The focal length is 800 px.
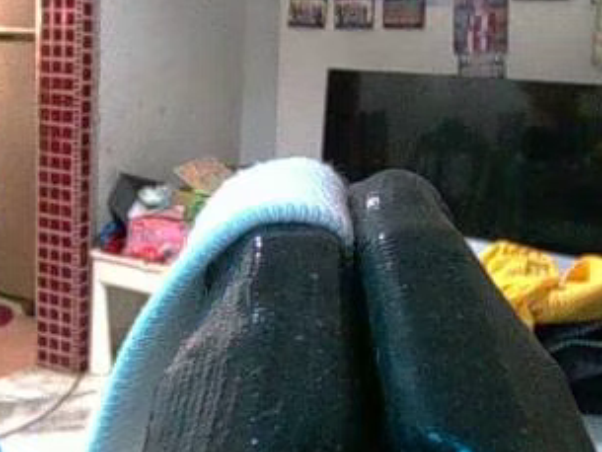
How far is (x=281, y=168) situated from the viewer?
87 mm

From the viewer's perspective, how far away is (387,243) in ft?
0.254

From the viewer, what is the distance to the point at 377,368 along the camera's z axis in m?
0.066

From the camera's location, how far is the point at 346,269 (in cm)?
7.6

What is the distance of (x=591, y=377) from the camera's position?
0.761m

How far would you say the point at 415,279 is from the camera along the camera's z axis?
71 millimetres

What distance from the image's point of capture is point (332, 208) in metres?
0.082

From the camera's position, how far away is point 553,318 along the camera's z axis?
2.673 feet

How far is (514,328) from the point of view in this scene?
0.223 feet

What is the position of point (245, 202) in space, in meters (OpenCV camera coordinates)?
(-0.006, -0.002, 0.080)
